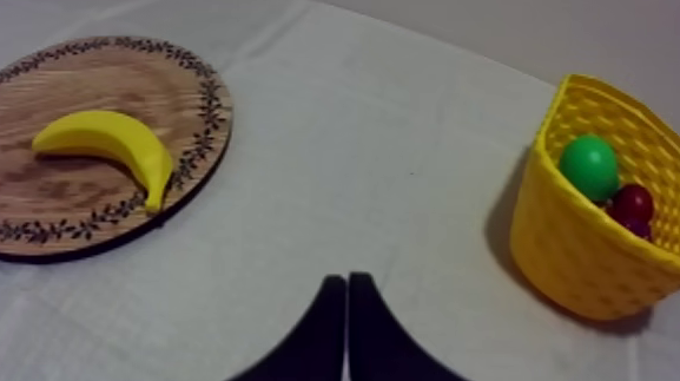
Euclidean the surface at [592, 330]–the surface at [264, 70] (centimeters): 40.1
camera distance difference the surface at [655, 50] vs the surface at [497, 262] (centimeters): 15.7
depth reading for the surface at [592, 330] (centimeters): 31.3
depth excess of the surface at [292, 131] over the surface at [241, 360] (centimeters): 15.3
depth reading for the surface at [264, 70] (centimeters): 47.1
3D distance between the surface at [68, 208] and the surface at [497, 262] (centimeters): 33.4
